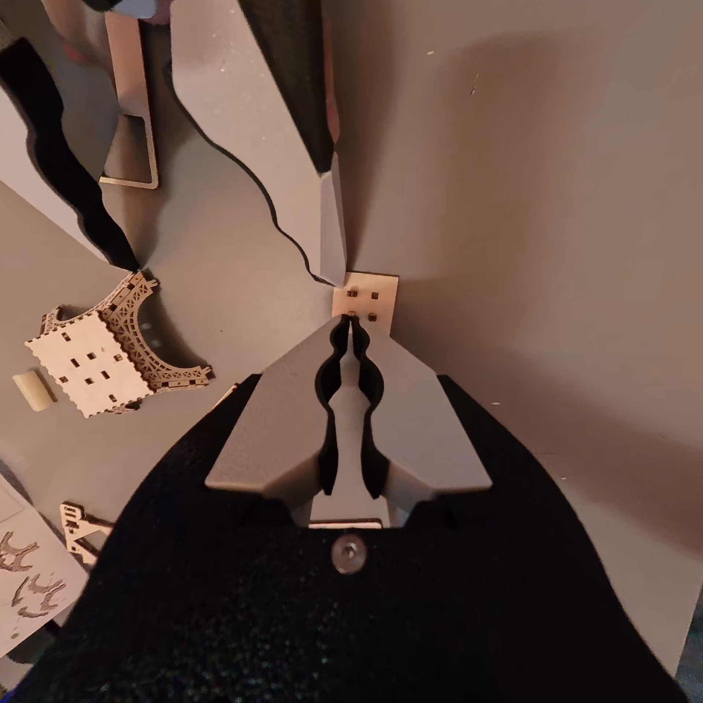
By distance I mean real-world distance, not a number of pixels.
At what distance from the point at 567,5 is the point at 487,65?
3.0 cm

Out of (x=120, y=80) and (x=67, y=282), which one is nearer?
(x=120, y=80)

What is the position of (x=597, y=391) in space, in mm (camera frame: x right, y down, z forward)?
(135, 22, 162)

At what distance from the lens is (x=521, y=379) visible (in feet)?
0.538

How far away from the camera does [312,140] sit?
0.077 metres

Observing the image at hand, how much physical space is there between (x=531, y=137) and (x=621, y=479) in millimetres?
201

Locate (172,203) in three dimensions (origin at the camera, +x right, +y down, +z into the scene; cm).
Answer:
(-8.8, -7.3, 14.5)

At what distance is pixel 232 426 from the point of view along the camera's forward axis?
3.10 inches

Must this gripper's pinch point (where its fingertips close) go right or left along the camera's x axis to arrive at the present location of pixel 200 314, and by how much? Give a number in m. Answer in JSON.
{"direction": "left", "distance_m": 0.085}

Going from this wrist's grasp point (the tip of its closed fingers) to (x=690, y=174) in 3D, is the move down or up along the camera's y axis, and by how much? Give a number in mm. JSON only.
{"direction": "up", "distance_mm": 59}

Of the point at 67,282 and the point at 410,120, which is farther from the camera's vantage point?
the point at 67,282

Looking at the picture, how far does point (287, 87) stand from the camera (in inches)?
2.66

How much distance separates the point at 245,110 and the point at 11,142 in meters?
0.075

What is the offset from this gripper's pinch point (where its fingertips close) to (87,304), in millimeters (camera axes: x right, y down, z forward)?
(-151, -13, 16)

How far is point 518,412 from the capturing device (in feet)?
0.563

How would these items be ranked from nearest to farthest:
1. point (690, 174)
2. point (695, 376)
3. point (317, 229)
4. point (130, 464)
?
1. point (317, 229)
2. point (690, 174)
3. point (695, 376)
4. point (130, 464)

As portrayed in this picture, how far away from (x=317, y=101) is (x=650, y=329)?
7.17 inches

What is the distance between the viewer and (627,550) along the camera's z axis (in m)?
0.203

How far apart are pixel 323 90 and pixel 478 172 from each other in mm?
88

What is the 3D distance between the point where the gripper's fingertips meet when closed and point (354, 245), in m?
0.038

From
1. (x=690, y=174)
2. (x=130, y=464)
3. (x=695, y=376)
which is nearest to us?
(x=690, y=174)

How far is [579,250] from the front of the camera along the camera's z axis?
137 mm

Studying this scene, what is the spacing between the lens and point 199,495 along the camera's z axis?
6.3 cm

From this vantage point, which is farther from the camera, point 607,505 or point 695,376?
point 607,505

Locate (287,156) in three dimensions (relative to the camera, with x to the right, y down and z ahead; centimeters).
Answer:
(-1.8, -5.4, 8.1)

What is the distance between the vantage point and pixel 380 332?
0.120 metres

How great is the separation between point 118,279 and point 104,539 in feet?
0.756
